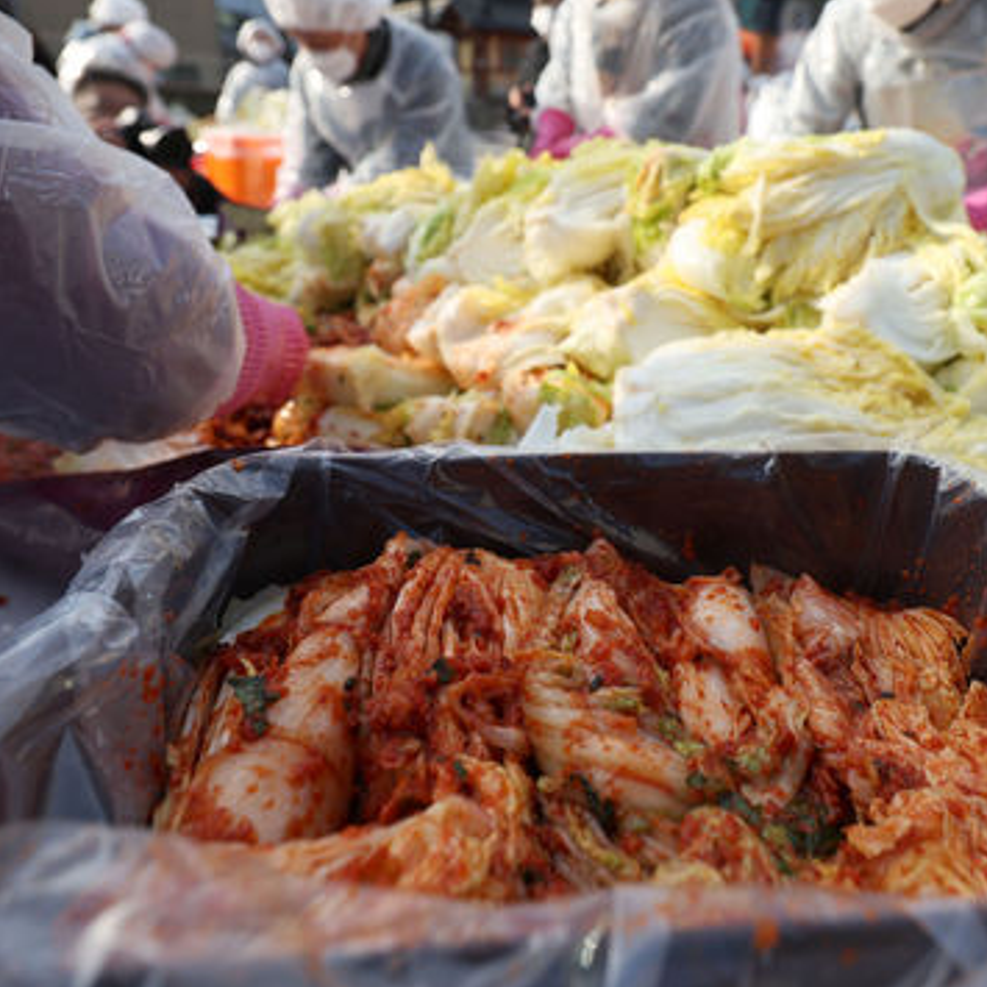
- Camera-to-napa cabbage head at pixel <777, 393> range (centimeters)? Reply in plain English.
- Its depth is about 72.5 centimetres.
- At what distance from the camera does the pink rubber glove at pixel <268, 351> appear (centimeters)? Reply in plain English.
- Looks like 82.1 centimetres.
